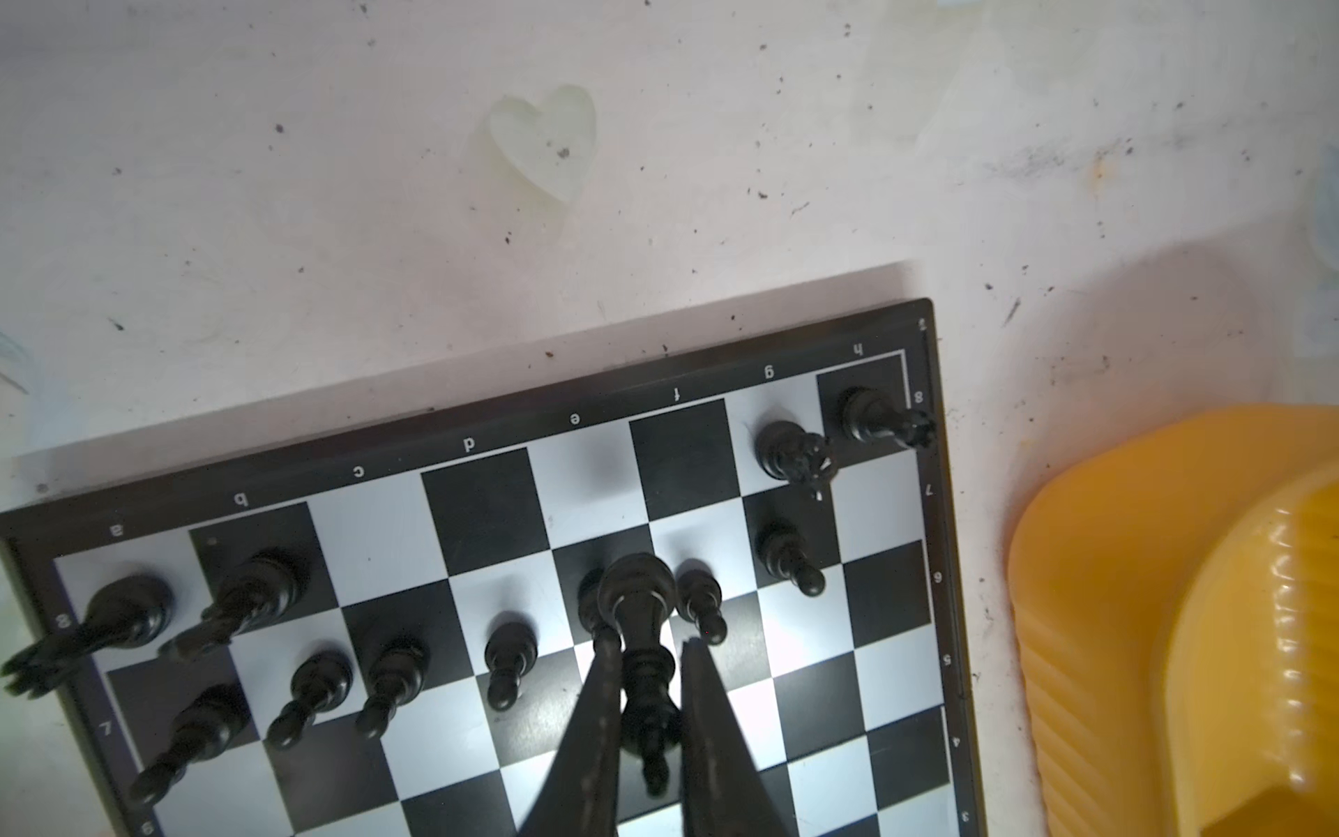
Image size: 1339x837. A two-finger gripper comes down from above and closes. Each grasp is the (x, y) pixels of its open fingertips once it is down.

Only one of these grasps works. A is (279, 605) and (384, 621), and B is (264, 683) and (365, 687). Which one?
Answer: B

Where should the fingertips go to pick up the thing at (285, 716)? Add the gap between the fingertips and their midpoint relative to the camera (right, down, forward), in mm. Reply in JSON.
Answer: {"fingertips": [[292, 757], [347, 617]], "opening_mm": 43, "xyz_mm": [-96, 77, 136]}

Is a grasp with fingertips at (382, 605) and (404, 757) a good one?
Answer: Yes

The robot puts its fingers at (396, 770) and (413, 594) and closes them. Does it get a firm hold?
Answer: Yes

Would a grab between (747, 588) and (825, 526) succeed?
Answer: Yes

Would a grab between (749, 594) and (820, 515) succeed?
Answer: Yes

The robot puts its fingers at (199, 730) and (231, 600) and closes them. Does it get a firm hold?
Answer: No

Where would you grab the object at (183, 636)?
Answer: [[202, 545], [299, 646]]

